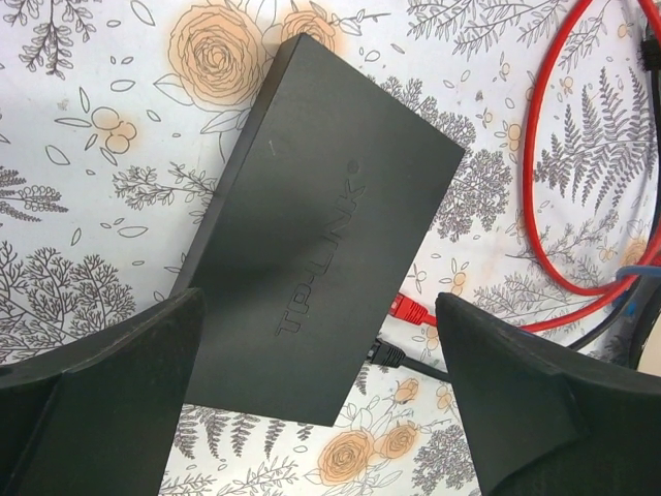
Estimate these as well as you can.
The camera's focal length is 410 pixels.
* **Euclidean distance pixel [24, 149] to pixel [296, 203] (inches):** 4.1
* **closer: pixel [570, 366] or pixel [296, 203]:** pixel [570, 366]
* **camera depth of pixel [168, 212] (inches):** 6.8
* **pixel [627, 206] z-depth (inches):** 12.5
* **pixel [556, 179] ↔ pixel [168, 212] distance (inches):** 9.8
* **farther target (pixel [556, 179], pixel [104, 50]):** pixel [556, 179]
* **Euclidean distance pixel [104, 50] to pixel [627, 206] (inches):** 14.4
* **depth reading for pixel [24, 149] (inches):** 5.8
